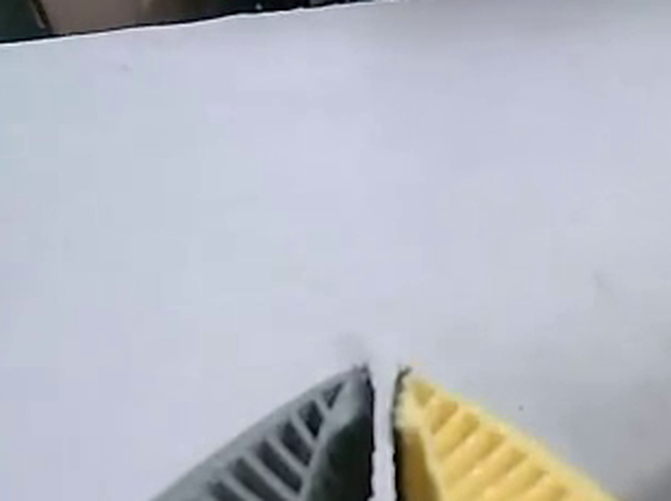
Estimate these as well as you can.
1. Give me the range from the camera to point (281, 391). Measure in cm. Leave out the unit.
29.9
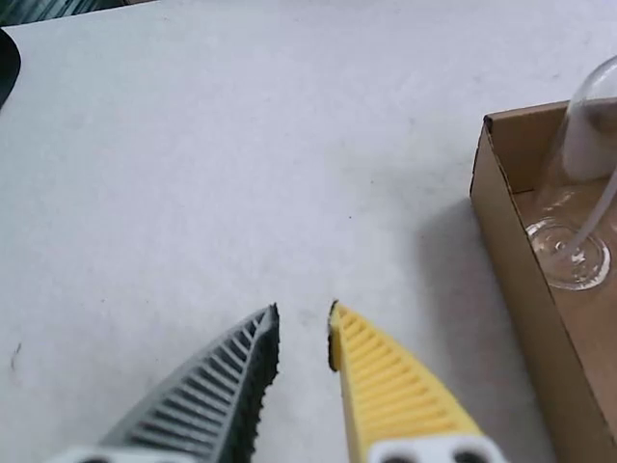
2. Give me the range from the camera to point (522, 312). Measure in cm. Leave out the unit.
17.6
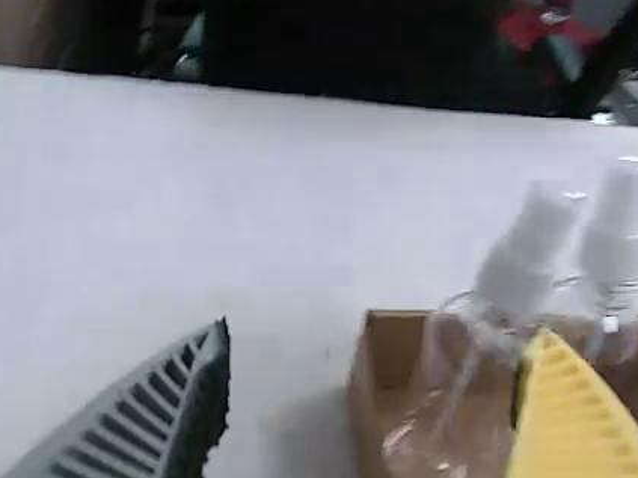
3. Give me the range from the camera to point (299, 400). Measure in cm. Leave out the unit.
34.0
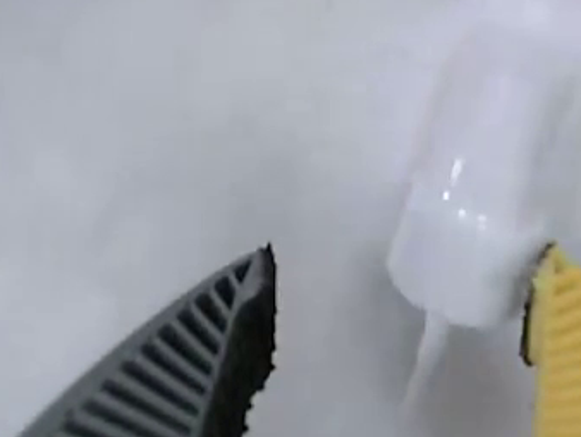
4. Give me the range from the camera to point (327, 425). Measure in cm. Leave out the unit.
18.2
